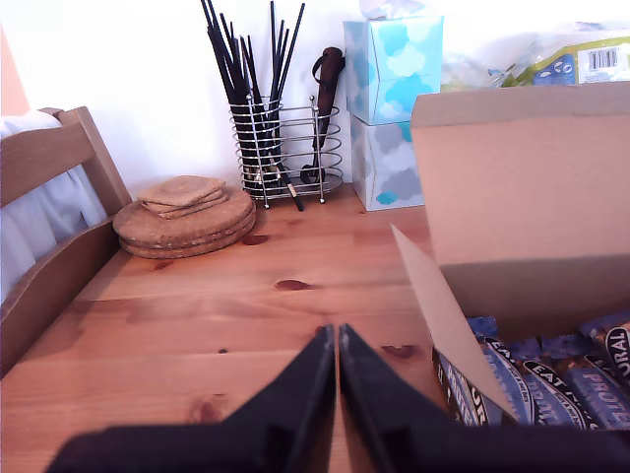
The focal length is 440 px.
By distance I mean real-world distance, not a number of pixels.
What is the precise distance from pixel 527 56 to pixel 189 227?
1.709 ft

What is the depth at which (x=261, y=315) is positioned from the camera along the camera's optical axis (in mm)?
459

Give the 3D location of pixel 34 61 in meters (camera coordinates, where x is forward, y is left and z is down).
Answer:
(0.686, 0.441, -0.277)

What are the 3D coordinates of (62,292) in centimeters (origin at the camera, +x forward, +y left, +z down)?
(49.7, 28.7, 5.6)

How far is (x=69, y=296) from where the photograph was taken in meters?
0.508

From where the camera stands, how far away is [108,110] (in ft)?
2.340

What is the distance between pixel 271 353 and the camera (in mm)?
401

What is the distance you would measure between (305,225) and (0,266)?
376 mm

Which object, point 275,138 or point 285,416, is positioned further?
point 275,138

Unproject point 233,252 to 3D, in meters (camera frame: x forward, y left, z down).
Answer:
(0.602, 0.119, 0.015)

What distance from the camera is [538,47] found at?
24.35 inches

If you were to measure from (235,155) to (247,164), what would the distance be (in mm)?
29

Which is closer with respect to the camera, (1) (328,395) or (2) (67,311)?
(1) (328,395)

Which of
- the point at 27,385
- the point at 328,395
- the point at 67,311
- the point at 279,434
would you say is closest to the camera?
the point at 279,434

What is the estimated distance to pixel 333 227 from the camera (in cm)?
65.7

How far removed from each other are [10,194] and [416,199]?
0.503 metres

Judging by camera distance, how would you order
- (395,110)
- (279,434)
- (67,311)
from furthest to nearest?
(395,110), (67,311), (279,434)

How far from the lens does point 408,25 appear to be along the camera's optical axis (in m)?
0.550

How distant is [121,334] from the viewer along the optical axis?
447 millimetres

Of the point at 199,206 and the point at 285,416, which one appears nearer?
the point at 285,416

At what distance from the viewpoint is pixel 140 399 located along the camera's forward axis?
1.183 ft

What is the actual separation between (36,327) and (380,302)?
0.350m

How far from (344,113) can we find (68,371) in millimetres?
528
